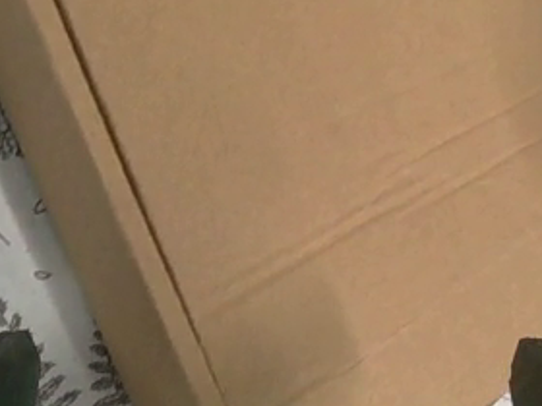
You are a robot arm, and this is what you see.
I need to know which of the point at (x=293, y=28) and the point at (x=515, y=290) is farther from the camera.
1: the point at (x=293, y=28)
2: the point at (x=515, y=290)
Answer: 2
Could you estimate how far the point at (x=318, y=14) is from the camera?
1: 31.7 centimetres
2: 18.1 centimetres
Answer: 2
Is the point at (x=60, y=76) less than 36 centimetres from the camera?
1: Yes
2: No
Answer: 1
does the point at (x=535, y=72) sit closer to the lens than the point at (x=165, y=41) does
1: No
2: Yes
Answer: 1
